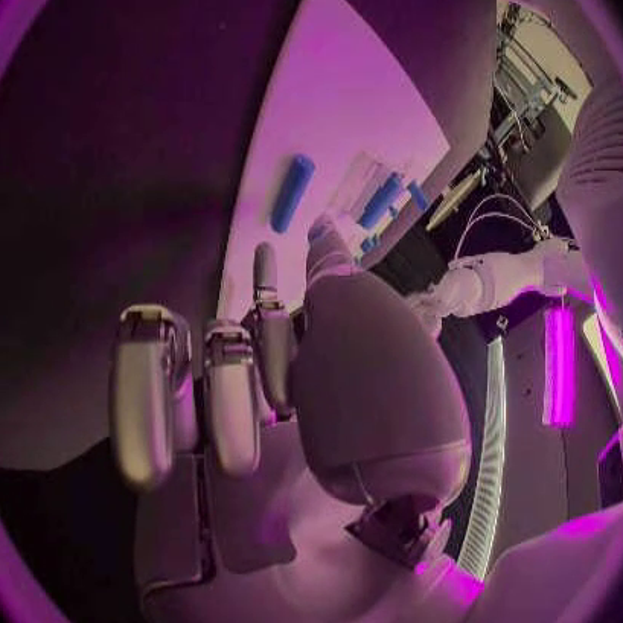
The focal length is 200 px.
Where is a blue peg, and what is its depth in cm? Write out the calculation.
Position in the image: (293, 191)
Edge pixels: (274, 229), (306, 158)
Size in the image = √((306 - 274)² + (229 - 158)²) = 78 px
Physical size ≈ 4.8 cm
Depth = focal length · physical size / size in the image = 200 · 4.8 / 78 = 12.3 cm
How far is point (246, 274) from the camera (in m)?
0.192
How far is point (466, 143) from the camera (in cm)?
34.8
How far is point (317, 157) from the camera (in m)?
0.135
